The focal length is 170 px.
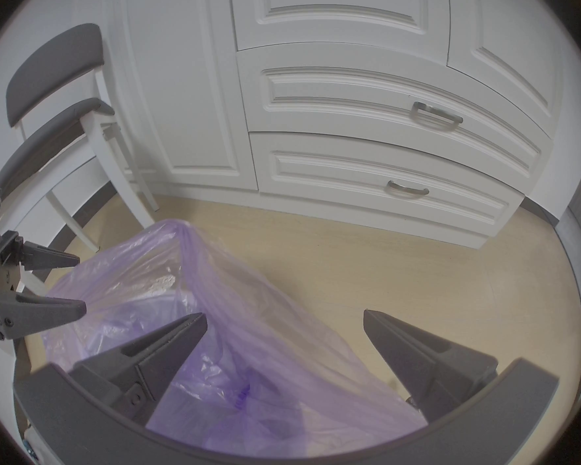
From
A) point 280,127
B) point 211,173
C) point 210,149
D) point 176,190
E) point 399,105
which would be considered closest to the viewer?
point 399,105

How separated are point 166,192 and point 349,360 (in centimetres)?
87.9

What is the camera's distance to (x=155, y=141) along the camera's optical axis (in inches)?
16.94

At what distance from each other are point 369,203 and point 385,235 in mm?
129

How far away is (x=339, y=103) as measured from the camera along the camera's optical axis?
273 millimetres

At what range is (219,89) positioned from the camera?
0.961 feet

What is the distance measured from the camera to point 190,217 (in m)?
0.56

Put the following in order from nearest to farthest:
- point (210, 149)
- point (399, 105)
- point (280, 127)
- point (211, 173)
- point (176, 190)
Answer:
point (399, 105) < point (280, 127) < point (210, 149) < point (211, 173) < point (176, 190)

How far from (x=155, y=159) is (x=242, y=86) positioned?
18.09 inches

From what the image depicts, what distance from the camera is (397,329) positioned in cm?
6.6

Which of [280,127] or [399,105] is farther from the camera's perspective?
[280,127]

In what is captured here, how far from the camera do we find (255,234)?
50.1cm

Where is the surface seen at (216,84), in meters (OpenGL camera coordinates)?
(-0.163, 0.333, -0.283)

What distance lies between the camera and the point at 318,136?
0.34m

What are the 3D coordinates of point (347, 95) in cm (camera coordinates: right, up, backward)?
(10.9, 25.4, -25.7)

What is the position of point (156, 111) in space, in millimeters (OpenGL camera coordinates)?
(-397, 362, -348)

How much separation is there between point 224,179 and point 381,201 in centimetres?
46.2

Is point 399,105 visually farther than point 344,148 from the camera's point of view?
No

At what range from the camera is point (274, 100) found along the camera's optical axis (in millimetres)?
296

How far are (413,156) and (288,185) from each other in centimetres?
31.5

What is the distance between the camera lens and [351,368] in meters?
0.27

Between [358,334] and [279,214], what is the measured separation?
404 millimetres

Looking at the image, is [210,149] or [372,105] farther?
[210,149]
